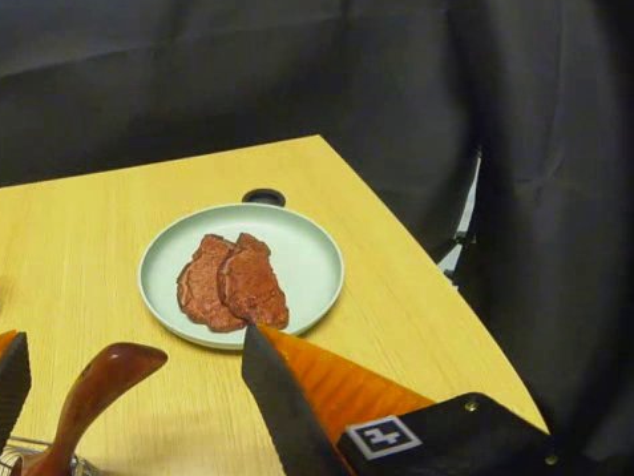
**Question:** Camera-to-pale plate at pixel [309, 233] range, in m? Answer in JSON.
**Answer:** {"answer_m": 0.474}

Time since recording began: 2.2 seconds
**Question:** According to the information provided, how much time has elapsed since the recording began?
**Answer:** The elapsed time since the recording began is 2.2 seconds.

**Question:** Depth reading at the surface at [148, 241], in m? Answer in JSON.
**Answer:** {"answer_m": 0.474}

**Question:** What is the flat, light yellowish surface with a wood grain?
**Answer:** It is the top of a wooden table.

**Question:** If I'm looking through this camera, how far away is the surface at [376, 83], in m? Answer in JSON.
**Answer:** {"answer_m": 0.773}

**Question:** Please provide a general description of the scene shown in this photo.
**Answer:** A light wooden table stands in front of dark draped fabric, and on it rests a round, pale dish holding brown pieces that resemble slices of meat. The fingers of a gripper, with orange inner surfaces, are visible at the lower part of the view. A glossy reddish-brown handle-like object can also be seen near the lower left.

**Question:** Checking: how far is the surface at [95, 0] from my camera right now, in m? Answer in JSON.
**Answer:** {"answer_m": 0.480}

